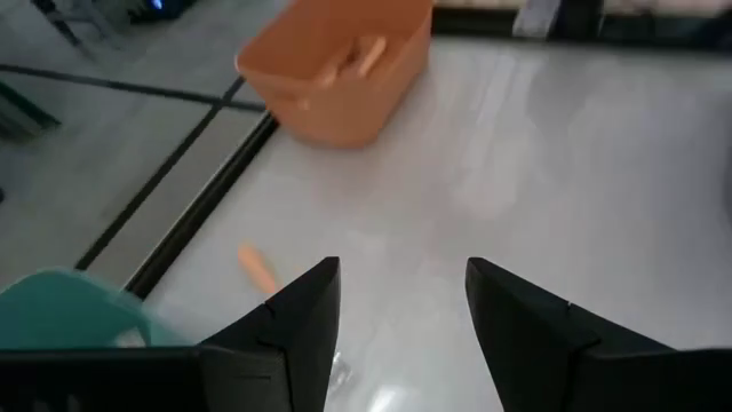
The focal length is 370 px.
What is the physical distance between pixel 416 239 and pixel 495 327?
32.7 cm

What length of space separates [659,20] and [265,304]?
629mm

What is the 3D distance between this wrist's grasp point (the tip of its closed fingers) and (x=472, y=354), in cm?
26.4

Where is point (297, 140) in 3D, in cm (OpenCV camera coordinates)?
(-10.7, -10.5, 55.7)

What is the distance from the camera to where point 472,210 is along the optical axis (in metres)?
0.416

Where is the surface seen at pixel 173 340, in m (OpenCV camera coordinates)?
(-0.168, 0.112, 0.315)

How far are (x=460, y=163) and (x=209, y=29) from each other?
8.782ft

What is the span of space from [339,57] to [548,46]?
327 millimetres

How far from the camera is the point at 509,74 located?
1.740ft

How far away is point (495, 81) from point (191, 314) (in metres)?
0.503

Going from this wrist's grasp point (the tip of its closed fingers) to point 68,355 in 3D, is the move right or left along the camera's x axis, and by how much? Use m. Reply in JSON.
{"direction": "left", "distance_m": 0.039}

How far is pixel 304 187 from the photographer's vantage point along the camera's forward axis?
49.8 cm

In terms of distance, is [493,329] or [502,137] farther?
[502,137]

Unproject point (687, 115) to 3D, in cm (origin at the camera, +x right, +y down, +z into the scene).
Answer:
(36.6, -10.9, 42.0)

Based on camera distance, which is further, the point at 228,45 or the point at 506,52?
the point at 228,45

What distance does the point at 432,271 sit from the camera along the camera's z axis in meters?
0.387

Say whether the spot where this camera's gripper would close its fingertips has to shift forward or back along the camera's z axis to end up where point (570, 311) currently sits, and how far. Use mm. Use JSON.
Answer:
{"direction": "back", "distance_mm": 38}

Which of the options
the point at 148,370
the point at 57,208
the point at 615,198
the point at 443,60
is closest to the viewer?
the point at 148,370

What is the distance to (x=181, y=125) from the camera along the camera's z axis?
1938mm

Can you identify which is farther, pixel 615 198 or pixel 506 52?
pixel 506 52

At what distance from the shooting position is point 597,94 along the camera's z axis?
469 millimetres

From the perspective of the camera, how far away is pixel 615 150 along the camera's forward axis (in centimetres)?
41.7

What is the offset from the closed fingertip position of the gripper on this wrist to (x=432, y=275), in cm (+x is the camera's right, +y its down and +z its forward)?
(5.6, 4.9, 27.5)

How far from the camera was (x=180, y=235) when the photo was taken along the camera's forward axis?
18.96 inches

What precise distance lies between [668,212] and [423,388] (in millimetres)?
296

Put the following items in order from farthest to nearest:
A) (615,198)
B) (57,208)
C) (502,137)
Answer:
(57,208), (502,137), (615,198)

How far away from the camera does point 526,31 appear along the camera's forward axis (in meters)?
0.541
